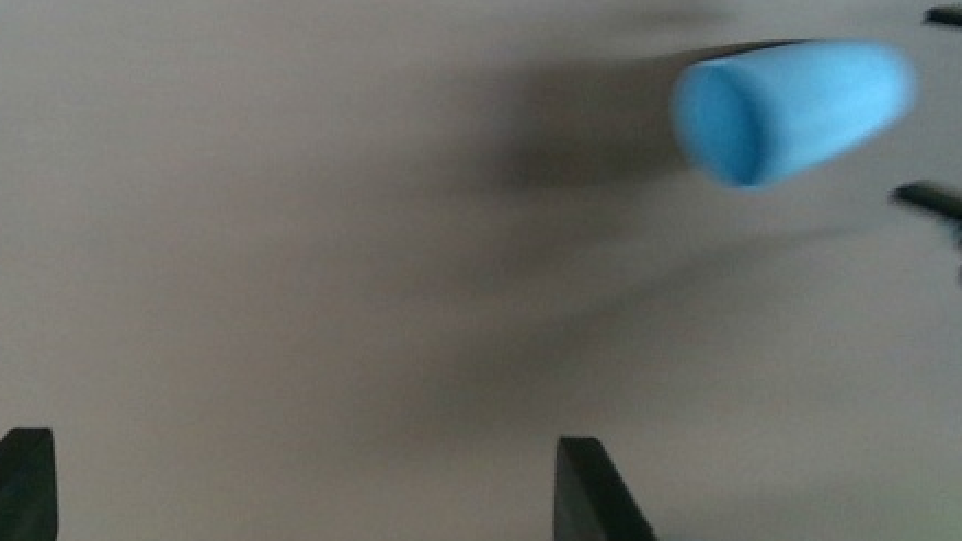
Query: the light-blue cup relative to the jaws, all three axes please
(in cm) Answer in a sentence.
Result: The gripper-frame move from the fingertips to the light-blue cup is 21.1 centimeters to the right, 6.3 centimeters up and 26.4 centimeters forward.
